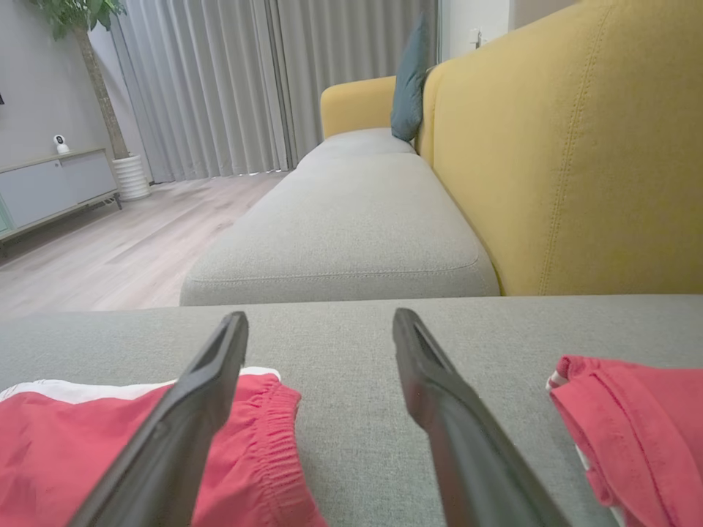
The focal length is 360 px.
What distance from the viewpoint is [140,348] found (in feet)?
1.164

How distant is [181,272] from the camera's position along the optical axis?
4.993 ft

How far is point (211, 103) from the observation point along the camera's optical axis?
353.1cm

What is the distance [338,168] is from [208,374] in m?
1.231

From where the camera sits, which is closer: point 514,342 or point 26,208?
point 514,342

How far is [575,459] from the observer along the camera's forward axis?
210mm

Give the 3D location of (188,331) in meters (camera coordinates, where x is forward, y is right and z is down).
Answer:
(0.384, -0.182, 0.076)

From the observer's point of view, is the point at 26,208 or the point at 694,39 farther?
the point at 26,208

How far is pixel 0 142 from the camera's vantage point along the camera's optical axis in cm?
217.0

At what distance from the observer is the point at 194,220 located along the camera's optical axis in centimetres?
230.6

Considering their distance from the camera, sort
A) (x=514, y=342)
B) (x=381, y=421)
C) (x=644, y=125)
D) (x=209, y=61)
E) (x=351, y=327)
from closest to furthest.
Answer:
(x=381, y=421) < (x=514, y=342) < (x=351, y=327) < (x=644, y=125) < (x=209, y=61)

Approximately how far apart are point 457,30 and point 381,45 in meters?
1.004

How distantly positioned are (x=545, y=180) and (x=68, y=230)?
2957 millimetres

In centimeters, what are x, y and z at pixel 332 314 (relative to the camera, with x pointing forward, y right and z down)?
(39.7, -2.1, 5.7)

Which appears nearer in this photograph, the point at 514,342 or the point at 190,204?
the point at 514,342

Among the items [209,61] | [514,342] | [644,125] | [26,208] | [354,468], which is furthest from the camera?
[209,61]

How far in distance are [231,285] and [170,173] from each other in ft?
12.570

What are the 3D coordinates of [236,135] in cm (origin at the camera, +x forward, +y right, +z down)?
(363.4, -116.1, -129.1)

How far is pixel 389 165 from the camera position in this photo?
4.067ft

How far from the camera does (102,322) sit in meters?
0.433

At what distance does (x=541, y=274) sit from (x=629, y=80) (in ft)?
0.787

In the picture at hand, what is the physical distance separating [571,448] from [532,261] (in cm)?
36.1

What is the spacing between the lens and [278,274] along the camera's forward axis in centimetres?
60.0
